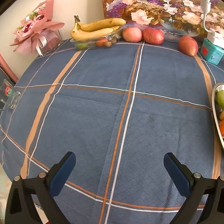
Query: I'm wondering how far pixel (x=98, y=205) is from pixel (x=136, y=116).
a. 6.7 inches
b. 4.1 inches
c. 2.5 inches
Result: a
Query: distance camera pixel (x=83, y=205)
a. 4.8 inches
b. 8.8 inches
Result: a
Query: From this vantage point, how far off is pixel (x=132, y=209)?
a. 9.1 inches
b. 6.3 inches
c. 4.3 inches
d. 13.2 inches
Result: c
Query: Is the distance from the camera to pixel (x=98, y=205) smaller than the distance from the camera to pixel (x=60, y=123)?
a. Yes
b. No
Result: a
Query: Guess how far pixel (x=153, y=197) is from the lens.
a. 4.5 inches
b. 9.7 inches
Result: a
